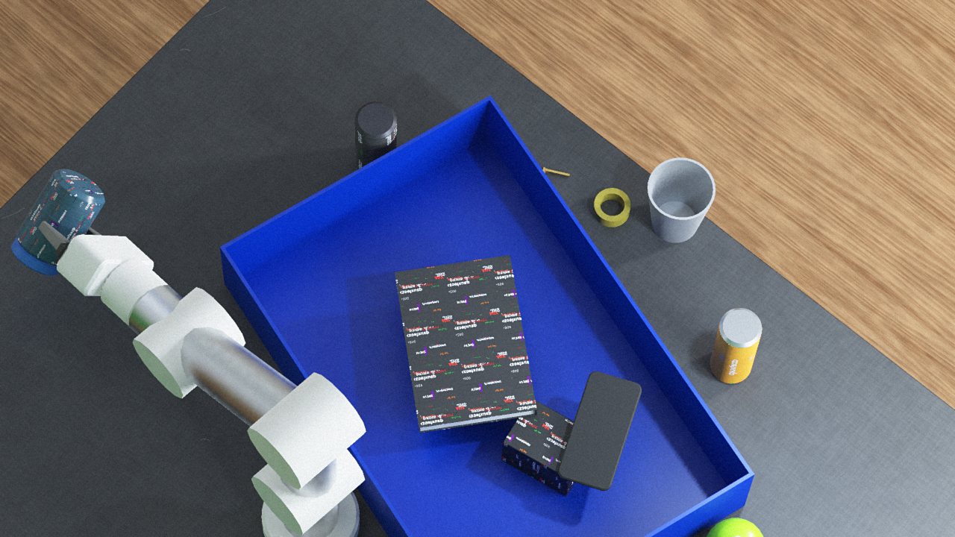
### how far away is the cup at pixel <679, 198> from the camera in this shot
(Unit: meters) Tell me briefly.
It's about 4.22 metres away.

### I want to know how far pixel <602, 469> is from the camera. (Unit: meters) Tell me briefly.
The camera is 4.00 metres from pixel <602, 469>.

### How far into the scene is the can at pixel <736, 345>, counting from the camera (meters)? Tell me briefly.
Maybe 4.02 metres.

